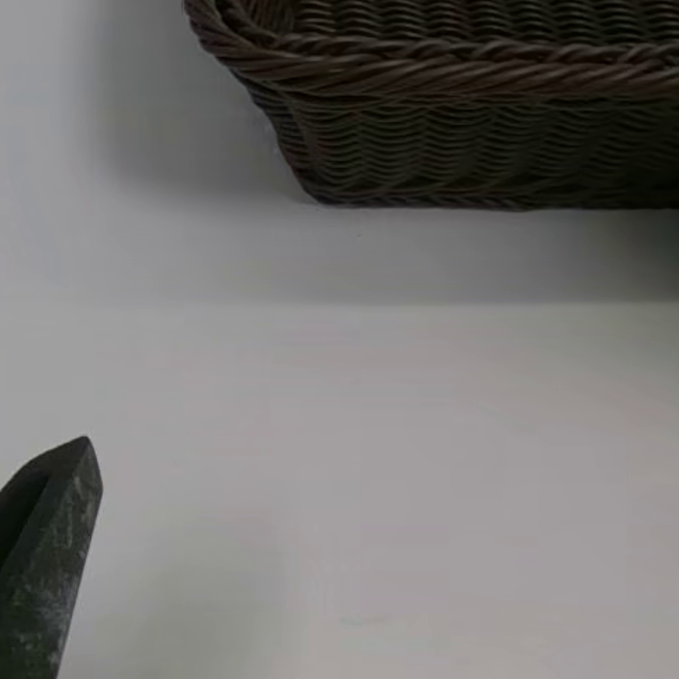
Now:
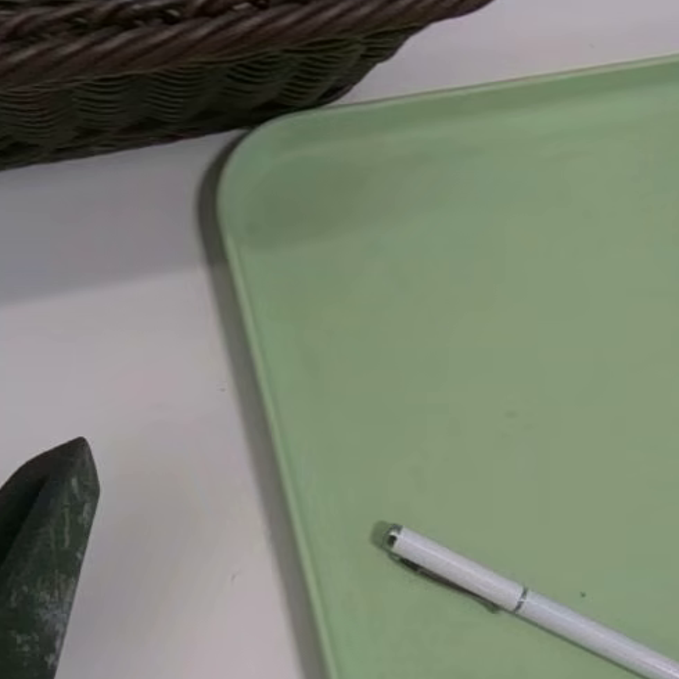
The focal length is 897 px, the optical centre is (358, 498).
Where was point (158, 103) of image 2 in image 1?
out of view
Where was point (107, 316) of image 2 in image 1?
[620, 325]
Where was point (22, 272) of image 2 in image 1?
[553, 282]
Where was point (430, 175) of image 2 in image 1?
out of view
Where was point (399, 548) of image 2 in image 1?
out of view
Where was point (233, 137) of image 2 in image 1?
out of view
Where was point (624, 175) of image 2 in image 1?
out of view
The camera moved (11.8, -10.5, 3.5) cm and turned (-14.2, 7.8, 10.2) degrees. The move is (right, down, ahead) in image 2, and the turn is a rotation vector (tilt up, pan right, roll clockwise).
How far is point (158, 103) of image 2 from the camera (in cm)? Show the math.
In image 1: out of view, so can't triangulate
Estimated depth ≈ 26.7 cm
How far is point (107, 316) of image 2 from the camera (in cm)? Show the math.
In image 1: (620, 325)
Lens distortion: small
Corrected for the turn = (620, 325) rotated by (14.2, -7.8, -10.2) degrees = (452, 50)
Shift in x = 452 - 107 = 345 px
Pixels from centre = 452 - 358 = 94 px
Depth = (focal length × move right - pixels from centre × move ahead) / shift = (897 × 11.8 - 94 × 3.5) / 345 = (10584.6 - 329) / 345 = 10255.6 / 345 = 29.7 cm
